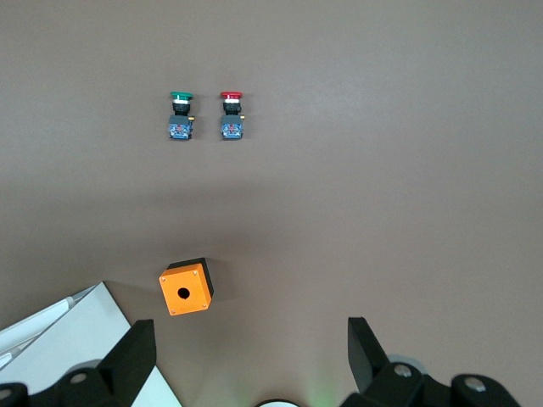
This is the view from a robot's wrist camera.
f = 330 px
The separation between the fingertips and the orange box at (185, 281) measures 450 millimeters.
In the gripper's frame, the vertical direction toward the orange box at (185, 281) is down.
